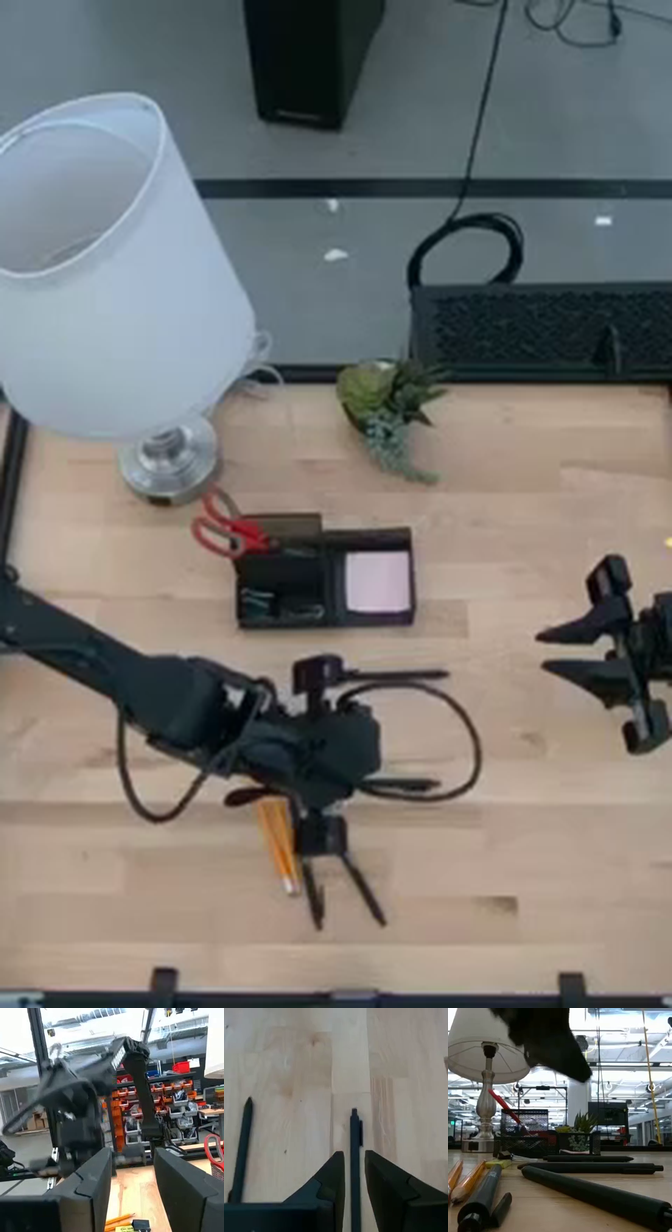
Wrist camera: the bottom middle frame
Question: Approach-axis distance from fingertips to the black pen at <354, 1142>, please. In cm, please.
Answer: Roughly 9.3 cm.

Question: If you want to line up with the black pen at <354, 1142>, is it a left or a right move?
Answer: Right for the black pen at <354, 1142>.

